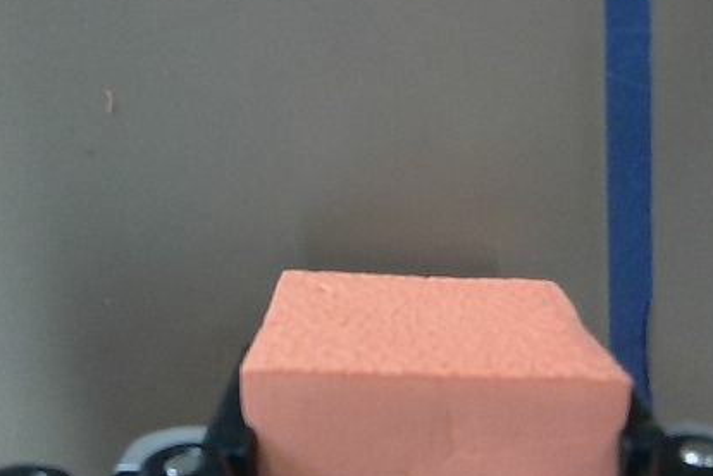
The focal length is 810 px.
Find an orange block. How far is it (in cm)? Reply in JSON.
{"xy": [436, 419], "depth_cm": 12.2}
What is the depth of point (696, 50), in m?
0.176
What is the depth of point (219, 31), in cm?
18.1
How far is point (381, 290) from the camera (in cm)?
16.6
